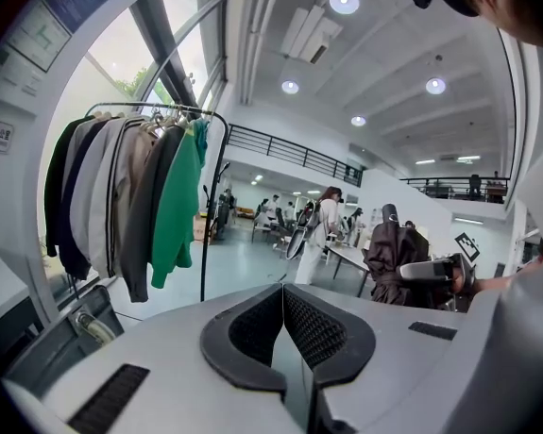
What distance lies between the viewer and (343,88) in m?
3.246

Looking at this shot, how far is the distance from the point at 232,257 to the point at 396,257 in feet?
8.887

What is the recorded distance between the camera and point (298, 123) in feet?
15.872

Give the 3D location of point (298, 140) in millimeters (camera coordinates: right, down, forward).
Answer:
(1031, -2958, 5008)

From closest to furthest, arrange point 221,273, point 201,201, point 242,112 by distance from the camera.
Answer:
point 221,273
point 201,201
point 242,112

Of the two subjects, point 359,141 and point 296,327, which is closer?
point 296,327

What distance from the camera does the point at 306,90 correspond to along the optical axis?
373.5cm

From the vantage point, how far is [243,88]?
12.192 feet

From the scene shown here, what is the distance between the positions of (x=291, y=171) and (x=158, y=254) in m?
5.184

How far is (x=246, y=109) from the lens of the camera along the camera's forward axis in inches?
176.74

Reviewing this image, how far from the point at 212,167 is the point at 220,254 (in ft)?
8.361

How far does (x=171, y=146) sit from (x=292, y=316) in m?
0.626

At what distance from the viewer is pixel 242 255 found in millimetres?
2803

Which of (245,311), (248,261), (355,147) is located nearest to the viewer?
(245,311)

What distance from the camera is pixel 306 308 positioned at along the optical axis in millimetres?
77

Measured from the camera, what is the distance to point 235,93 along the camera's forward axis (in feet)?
12.706

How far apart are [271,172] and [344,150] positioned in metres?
3.326

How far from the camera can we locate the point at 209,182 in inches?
149.86

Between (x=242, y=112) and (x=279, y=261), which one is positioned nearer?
(x=279, y=261)

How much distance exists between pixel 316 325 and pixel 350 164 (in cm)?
706.0

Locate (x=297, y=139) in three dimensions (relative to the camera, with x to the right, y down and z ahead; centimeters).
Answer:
(99.2, -298.8, 499.2)

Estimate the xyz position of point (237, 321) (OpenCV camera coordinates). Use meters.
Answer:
(-0.017, 0.052, 0.062)
